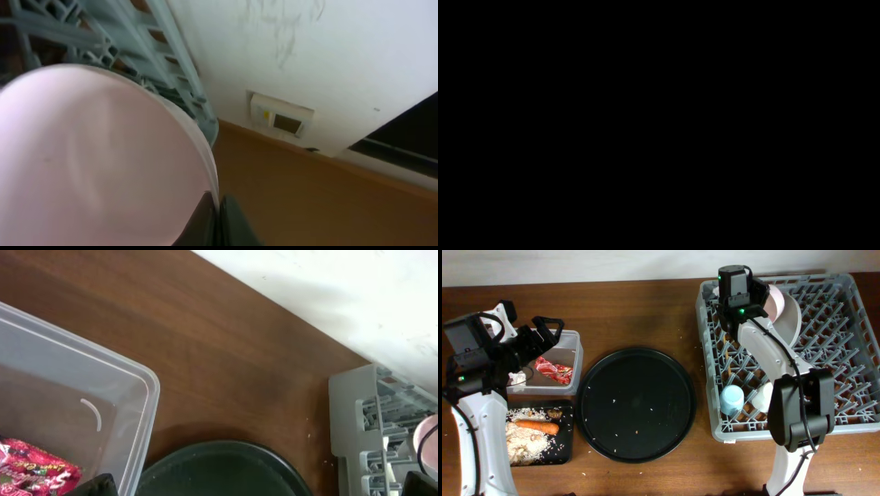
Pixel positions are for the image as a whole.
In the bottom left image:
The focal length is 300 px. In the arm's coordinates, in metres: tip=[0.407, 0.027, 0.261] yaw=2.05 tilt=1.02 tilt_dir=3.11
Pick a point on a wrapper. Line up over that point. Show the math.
Wrapper: at (17, 474)
Going straight down, the gripper lands at: (91, 494)
Gap right in the image ≈ -0.063 m
Gap up in the image ≈ 0.015 m
Image right, in the arm's axes = (cos(yaw), sin(yaw)) = (cos(2.05), sin(2.05)) = (-0.461, 0.887)
Image up, in the arm's axes = (-sin(yaw), cos(yaw)) = (-0.887, -0.461)
Move = gap right × image right + gap up × image up = -0.063 × (-0.461, 0.887) + 0.015 × (-0.887, -0.461) = (0.016, -0.063) m
New position = tip + move = (0.407, 0.027) + (0.016, -0.063) = (0.423, -0.036) m
Distance to move = √(0.016² + (-0.063)²) = 0.065 m
Lined up before the move (within 0.02 m)? 0.065 ≥ 0.02, so no
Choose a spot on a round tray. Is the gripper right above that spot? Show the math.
Round tray: at (225, 492)
Going straight down, the gripper lands at: (91, 494)
Gap right in the image ≈ 0.158 m
Gap up in the image ≈ 0.008 m
Image right, in the arm's axes = (cos(yaw), sin(yaw)) = (cos(2.05), sin(2.05)) = (-0.461, 0.887)
Image up, in the arm's axes = (-sin(yaw), cos(yaw)) = (-0.887, -0.461)
Move = gap right × image right + gap up × image up = 0.158 × (-0.461, 0.887) + 0.008 × (-0.887, -0.461) = (-0.080, 0.136) m
New position = tip + move = (0.407, 0.027) + (-0.080, 0.136) = (0.327, 0.163) m
Distance to move = √((-0.080)² + 0.136²) = 0.158 m
Lined up (within 0.02 m)? 0.158 ≥ 0.02, so no
